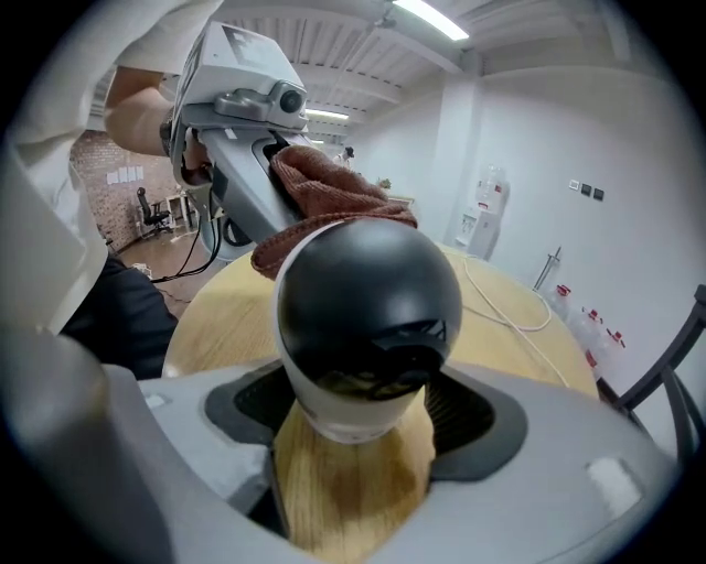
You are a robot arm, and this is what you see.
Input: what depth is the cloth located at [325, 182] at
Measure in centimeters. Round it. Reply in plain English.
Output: In camera coordinates, the cloth located at [325, 182] has a depth of 8 centimeters.
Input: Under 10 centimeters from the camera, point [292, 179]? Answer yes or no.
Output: Yes.
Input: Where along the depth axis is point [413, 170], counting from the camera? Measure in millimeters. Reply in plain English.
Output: Looking through the camera, point [413, 170] is about 2358 millimeters away.
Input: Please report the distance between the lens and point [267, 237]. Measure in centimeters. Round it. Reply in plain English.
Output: The range from the camera to point [267, 237] is 8 centimeters.
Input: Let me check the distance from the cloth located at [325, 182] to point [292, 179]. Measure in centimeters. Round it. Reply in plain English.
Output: The distance from the cloth located at [325, 182] to point [292, 179] is 2 centimeters.
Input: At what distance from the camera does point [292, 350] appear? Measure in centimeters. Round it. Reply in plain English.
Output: Seen from the camera, point [292, 350] lies at a depth of 5 centimeters.
